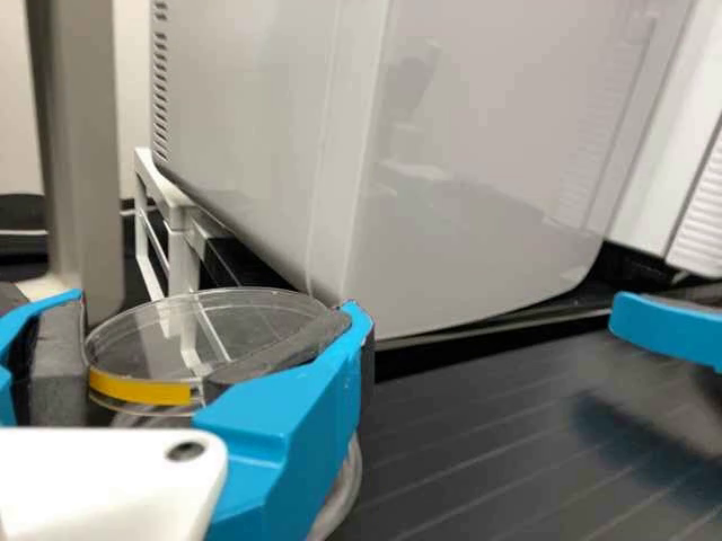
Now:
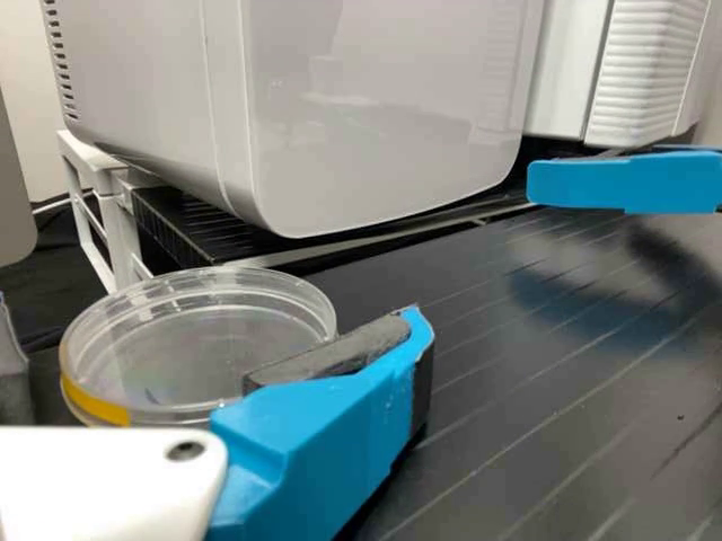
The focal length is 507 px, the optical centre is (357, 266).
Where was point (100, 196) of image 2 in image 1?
[172, 231]
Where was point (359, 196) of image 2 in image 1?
[437, 301]
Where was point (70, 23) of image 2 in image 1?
[178, 73]
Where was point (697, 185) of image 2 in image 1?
out of view
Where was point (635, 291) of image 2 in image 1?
[718, 464]
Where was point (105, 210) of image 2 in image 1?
[173, 244]
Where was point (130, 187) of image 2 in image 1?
[203, 232]
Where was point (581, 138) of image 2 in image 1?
[662, 256]
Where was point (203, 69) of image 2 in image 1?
[312, 167]
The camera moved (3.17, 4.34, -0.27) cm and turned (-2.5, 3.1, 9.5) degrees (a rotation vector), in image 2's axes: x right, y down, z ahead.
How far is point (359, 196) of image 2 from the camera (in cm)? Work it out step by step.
Same point in image 1: (437, 301)
Lens distortion: small
Corrected for the turn = (437, 301) rotated by (2.5, -3.1, -9.5) degrees = (412, 267)
Disparity in y = 267 - 196 = 71 px
Pixels from centre = 267 - 266 = 1 px
Depth = (focal length * move down - pixels from centre * move ahead) / disparity = (507 * 4.34 - 1 * (-0.27)) / 71 = (2200.38 - (-0.27)) / 71 = 2200.65 / 71 = 31.0 cm
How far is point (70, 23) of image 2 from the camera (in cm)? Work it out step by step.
Same point in image 1: (178, 73)
Lens distortion: small
Corrected for the turn = (178, 73) rotated by (2.5, -3.1, -9.5) degrees = (111, 79)
Disparity in y = 79 - 23 = 56 px
Pixels from centre = 79 - 266 = -187 px
Depth = (focal length * move down - pixels from centre * move ahead) / disparity = (507 * 4.34 - (-187) * (-0.27)) / 56 = (2200.38 - 50.49) / 56 = 2149.89 / 56 = 38.4 cm
